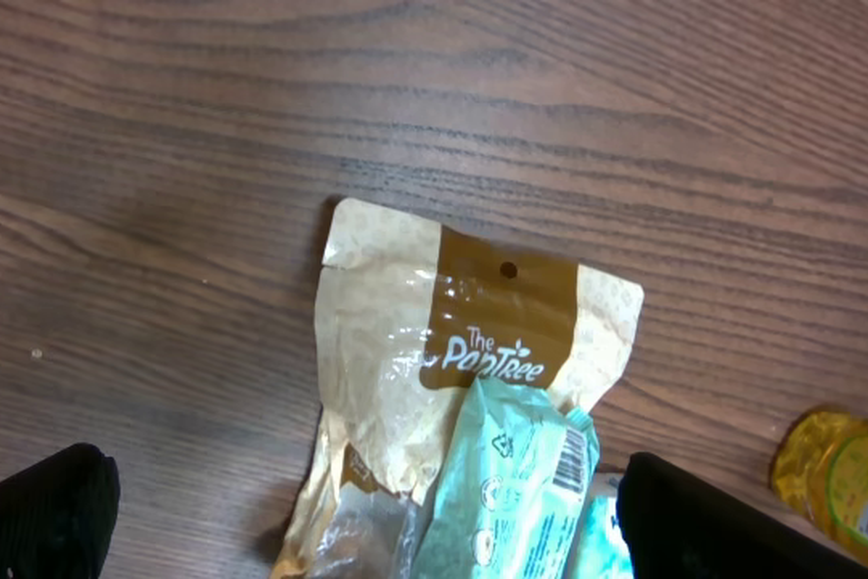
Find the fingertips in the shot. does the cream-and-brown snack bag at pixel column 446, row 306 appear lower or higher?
Higher.
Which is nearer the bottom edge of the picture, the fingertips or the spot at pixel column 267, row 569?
The spot at pixel column 267, row 569.
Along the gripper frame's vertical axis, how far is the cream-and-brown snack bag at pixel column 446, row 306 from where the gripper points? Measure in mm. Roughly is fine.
Down by 21 mm.
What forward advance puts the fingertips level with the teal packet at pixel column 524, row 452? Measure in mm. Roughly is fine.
About 83 mm.
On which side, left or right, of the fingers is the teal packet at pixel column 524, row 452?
Right.
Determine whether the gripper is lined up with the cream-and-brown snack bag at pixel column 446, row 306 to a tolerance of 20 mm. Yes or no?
No.
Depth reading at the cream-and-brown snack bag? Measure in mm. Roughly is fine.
About 200 mm.
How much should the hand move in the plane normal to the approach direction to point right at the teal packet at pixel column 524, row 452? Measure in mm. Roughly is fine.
Right by 63 mm and down by 72 mm.
